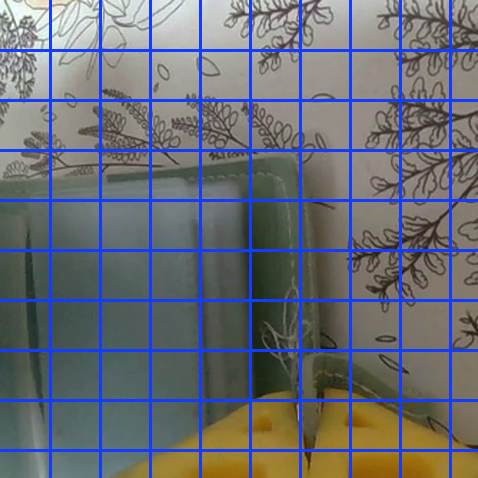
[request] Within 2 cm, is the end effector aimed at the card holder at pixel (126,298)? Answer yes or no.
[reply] No.
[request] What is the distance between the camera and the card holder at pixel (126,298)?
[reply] The distance between the lens and the card holder at pixel (126,298) is 10.9 cm.
